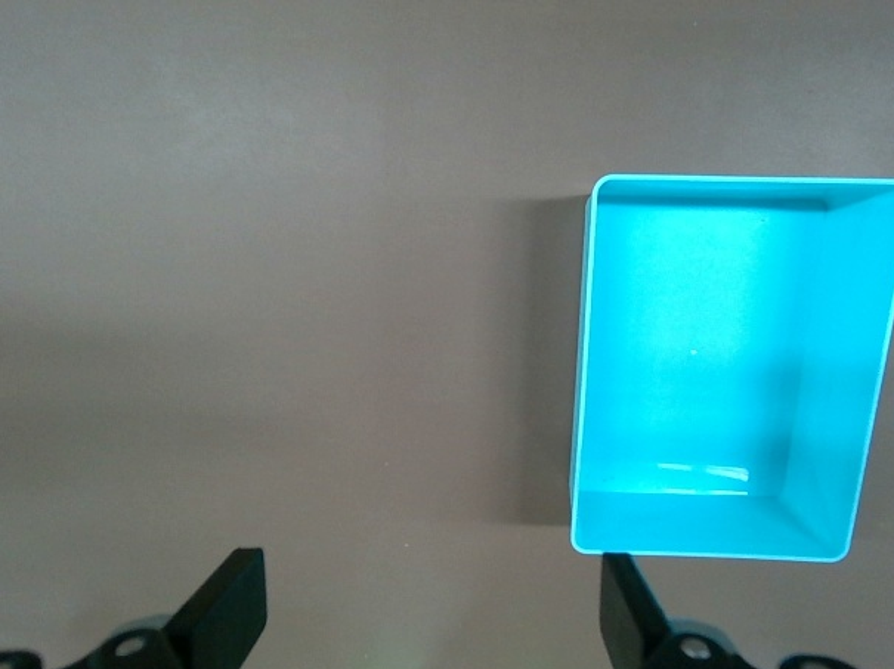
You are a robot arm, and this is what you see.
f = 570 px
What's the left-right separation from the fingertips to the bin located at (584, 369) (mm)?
right: 101
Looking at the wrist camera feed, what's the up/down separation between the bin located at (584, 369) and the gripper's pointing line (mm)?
up: 14
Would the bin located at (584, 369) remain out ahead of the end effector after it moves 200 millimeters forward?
Yep
